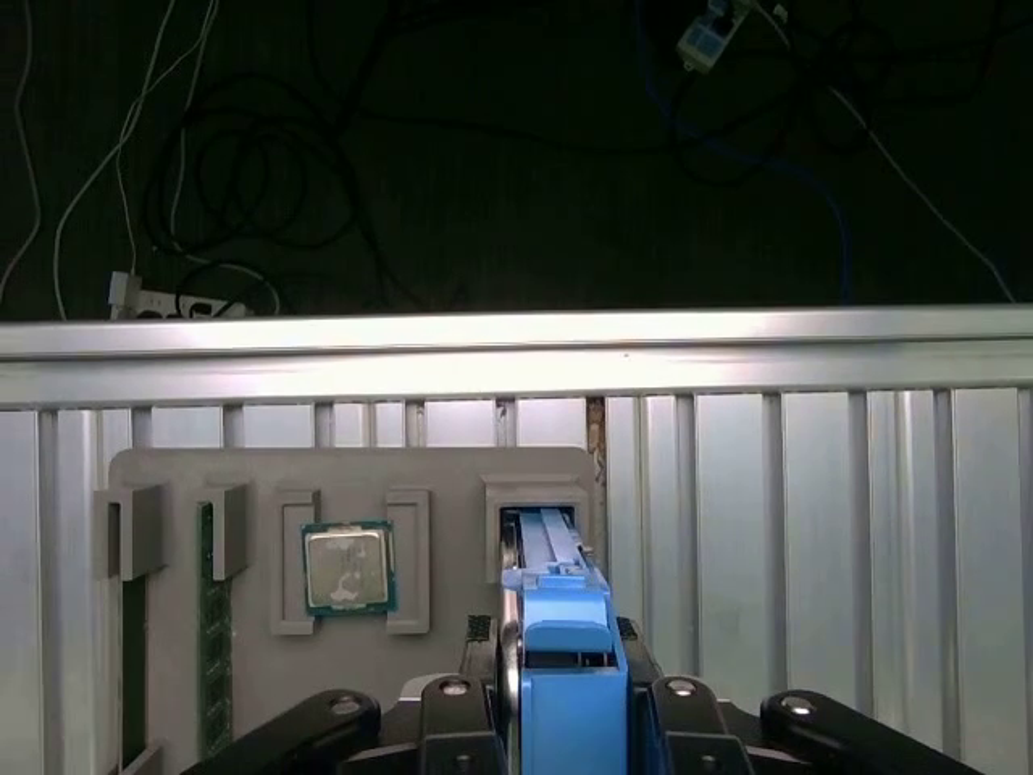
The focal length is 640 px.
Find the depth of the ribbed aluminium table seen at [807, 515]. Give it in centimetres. 28.7 cm
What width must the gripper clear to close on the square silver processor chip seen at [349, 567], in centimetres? 3.6 cm
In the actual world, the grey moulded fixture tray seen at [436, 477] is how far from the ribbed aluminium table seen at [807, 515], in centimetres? 16.8 cm
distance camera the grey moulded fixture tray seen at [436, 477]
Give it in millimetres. 273 mm
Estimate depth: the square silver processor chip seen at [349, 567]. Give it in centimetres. 25.9 cm
